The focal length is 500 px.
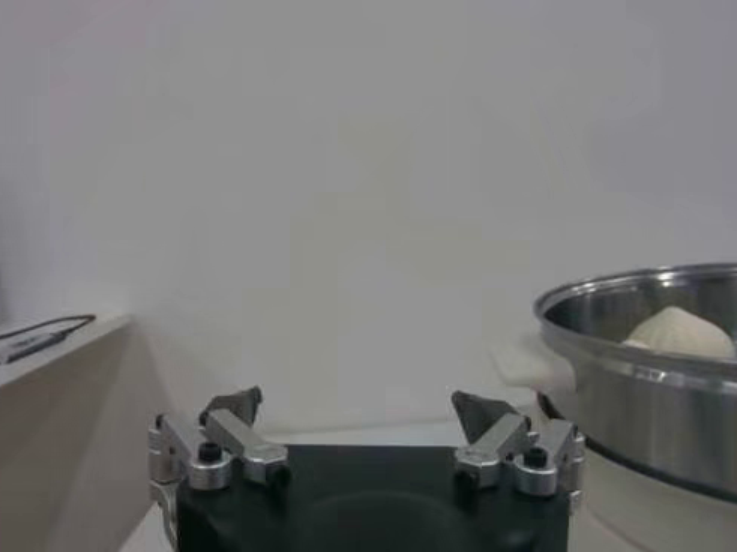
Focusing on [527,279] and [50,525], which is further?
[50,525]

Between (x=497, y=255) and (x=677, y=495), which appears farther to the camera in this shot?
(x=497, y=255)

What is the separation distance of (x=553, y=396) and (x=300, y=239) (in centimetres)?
42.0

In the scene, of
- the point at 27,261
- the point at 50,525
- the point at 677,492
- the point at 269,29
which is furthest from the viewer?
the point at 50,525

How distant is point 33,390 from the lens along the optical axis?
726 mm

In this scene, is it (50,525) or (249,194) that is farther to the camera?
(50,525)

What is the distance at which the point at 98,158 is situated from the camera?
0.676 meters

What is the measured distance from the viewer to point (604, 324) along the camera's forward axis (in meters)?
0.443

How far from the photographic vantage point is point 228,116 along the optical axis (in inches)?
26.02

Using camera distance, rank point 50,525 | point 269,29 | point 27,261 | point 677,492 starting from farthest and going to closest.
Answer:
point 50,525
point 27,261
point 269,29
point 677,492

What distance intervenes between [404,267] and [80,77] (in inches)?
20.61

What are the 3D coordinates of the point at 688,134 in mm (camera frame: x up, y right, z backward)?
(177, 398, -635)

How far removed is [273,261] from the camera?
68.4 cm

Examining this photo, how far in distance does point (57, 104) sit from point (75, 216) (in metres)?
0.159

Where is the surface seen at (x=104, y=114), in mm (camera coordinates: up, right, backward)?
(226, -370, -668)

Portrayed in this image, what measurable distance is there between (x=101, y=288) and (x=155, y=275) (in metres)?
0.087

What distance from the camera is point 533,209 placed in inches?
25.95

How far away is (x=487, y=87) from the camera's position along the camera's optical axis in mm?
643

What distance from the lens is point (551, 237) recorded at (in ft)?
2.175

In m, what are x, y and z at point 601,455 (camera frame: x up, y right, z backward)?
(-0.108, 0.140, -0.304)

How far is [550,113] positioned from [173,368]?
0.627m

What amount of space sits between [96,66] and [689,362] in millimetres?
751

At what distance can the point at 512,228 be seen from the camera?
2.178 feet
